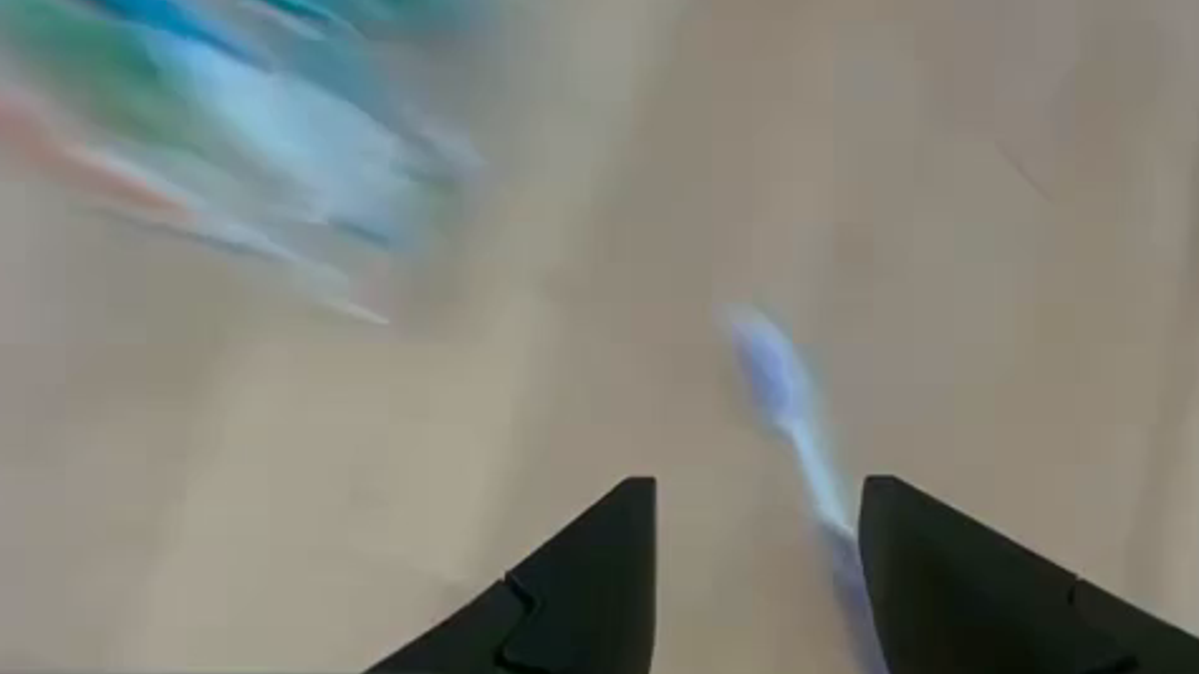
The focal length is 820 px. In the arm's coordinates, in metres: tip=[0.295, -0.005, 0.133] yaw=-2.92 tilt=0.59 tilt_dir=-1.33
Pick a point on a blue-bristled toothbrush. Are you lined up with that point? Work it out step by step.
Blue-bristled toothbrush: pixel (776, 369)
Going straight down, the gripper lands at: (720, 537)
Gap right in the image ≈ 0.018 m
Gap up in the image ≈ 0.050 m
Image right, in the arm's axes = (cos(yaw), sin(yaw)) = (cos(-2.92), sin(-2.92)) = (-0.976, -0.220)
Image up, in the arm's axes = (-sin(yaw), cos(yaw)) = (0.220, -0.976)
Move = gap right * image right + gap up * image up = 0.018 * (-0.976, -0.220) + 0.050 * (0.220, -0.976) = (-0.007, -0.053) m
New position = tip + move = (0.295, -0.005) + (-0.007, -0.053) = (0.288, -0.058) m
Length of the move = sqrt((-0.007)^2 + (-0.053)^2) = 0.053 m
Lined up (within 0.02 m)? 0.053 >= 0.02, so no
